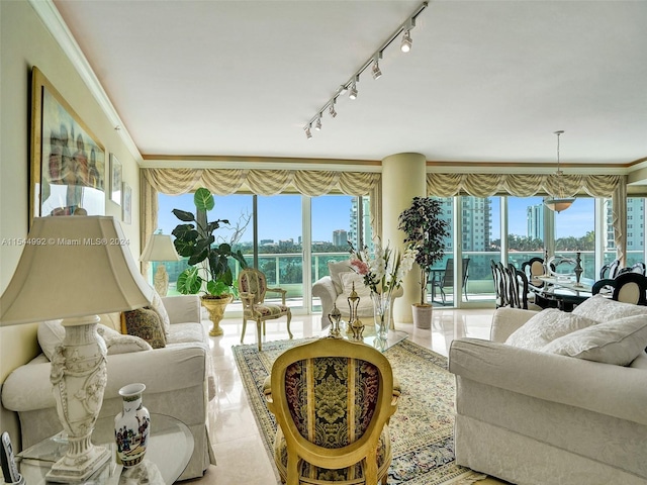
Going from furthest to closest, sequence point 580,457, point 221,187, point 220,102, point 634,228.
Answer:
point 634,228 > point 221,187 > point 220,102 > point 580,457

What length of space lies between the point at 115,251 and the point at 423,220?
181 inches

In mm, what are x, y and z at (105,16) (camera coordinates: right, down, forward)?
(-1269, -1316, 2080)

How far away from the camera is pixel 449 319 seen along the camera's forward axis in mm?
5742

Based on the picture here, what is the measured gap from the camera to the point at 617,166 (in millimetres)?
6469

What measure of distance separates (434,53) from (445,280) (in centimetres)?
483

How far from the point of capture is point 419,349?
4168 millimetres

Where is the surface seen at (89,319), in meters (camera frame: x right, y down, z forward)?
(-0.75, 0.25, 1.15)

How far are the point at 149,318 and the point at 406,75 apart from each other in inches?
105

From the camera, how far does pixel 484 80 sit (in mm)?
2996

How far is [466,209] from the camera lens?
6691 mm

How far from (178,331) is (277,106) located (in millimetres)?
2325

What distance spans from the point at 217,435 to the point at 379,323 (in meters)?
1.66

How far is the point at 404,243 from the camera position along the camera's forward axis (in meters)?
5.53

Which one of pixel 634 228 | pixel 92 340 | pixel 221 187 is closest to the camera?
pixel 92 340

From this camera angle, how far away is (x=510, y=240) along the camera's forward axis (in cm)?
678

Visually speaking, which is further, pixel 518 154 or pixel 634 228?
pixel 634 228

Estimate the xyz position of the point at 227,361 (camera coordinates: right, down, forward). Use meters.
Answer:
(-1.03, 1.29, 3.87)

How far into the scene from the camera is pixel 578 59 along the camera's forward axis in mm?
2650

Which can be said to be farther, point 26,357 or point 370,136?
point 370,136

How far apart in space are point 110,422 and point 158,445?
0.33 metres

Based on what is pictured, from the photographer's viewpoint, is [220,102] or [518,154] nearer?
[220,102]

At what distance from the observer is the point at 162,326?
2523 mm
